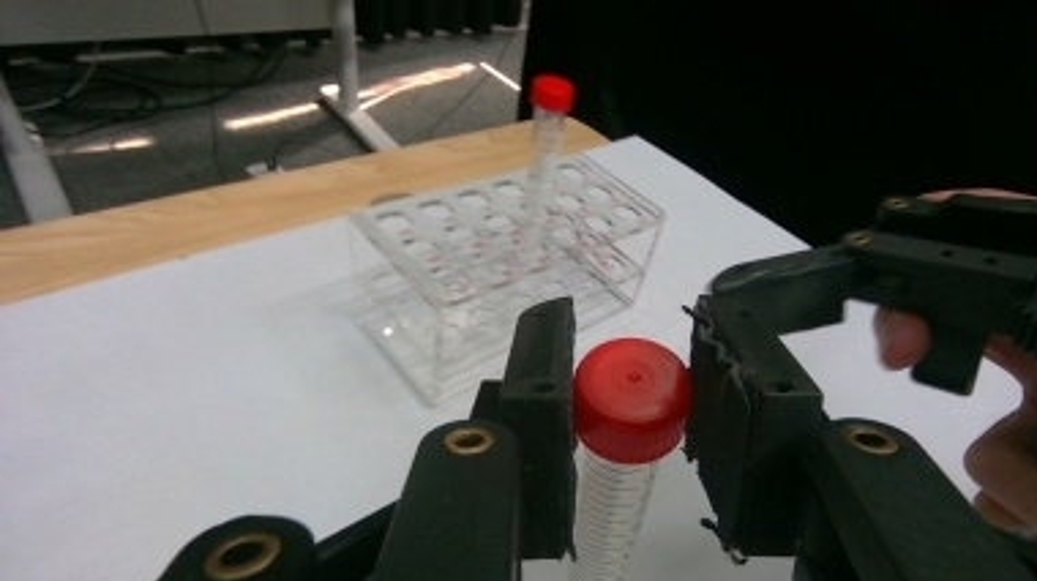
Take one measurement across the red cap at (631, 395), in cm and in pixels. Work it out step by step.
True span ≈ 1.9 cm
Edges: (631, 339), (631, 462)
Apparent span = 462 - 339 = 123 px
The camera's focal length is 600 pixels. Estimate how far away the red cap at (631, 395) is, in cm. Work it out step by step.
Depth = focal length * true span / apparent span = 600 * 1.9 / 123 = 9.3 cm
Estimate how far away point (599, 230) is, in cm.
33.1
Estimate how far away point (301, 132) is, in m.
1.627
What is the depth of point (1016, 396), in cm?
39.4
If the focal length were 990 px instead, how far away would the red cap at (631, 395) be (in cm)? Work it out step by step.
Depth = focal length * true span / apparent span = 990 * 1.9 / 123 = 15.3 cm
